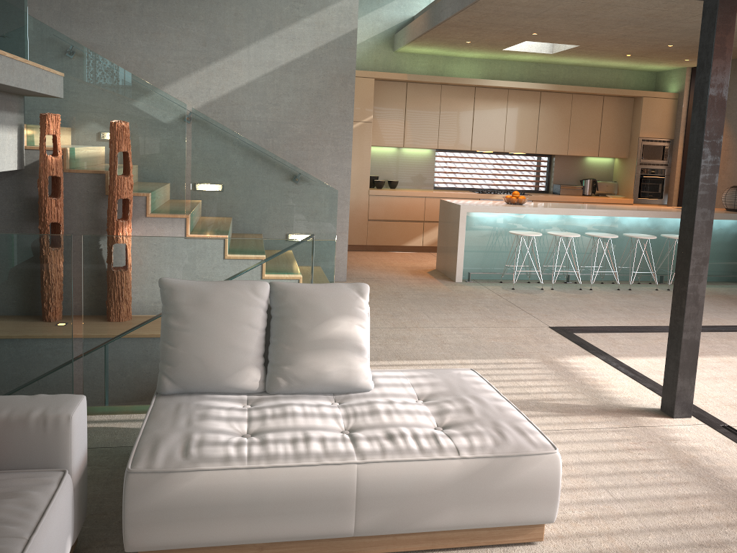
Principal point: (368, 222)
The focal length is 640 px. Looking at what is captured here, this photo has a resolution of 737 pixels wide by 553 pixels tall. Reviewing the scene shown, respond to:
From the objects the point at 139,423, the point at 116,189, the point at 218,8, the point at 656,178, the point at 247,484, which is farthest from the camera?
the point at 656,178

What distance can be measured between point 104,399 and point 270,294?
1257mm

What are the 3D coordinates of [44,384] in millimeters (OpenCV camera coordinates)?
(-1712, 850, 3357)

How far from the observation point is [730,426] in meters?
3.67

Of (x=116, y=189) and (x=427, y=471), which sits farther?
(x=116, y=189)

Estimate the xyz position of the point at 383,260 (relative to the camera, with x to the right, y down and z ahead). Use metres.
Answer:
(0.21, 0.50, 8.61)

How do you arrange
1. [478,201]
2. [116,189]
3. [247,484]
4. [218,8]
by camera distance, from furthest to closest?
[478,201]
[218,8]
[116,189]
[247,484]

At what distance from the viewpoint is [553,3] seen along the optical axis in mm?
6094

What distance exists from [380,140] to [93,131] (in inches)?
188

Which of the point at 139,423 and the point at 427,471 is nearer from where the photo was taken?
the point at 427,471

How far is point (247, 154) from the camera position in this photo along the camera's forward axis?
5475 mm

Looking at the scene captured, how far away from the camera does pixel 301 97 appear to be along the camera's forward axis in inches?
268

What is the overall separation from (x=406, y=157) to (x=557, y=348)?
17.3ft

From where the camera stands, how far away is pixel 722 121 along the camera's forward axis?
3.57 m

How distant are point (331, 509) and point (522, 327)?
366 cm

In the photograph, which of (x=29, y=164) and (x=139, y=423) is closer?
(x=139, y=423)

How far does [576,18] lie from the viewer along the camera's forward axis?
263 inches

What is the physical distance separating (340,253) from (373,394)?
4238 millimetres

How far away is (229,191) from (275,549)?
11.9ft

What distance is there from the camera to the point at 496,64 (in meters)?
9.90

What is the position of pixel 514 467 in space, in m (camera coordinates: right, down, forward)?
(0.54, 0.91, 2.36)

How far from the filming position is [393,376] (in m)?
3.12

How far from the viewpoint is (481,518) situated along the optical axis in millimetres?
2361
